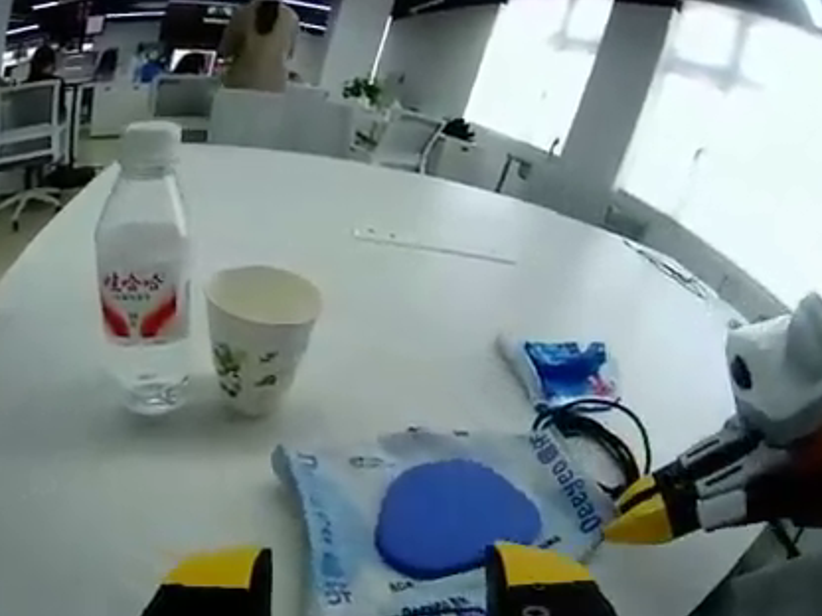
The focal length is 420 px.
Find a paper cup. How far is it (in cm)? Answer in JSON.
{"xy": [251, 334], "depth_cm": 22.4}
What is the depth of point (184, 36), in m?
2.158
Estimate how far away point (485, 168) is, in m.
3.354
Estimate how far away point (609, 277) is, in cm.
84.4
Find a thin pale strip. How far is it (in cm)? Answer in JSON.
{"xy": [435, 251], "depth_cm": 61.2}
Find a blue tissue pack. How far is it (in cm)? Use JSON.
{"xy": [566, 372], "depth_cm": 39.3}
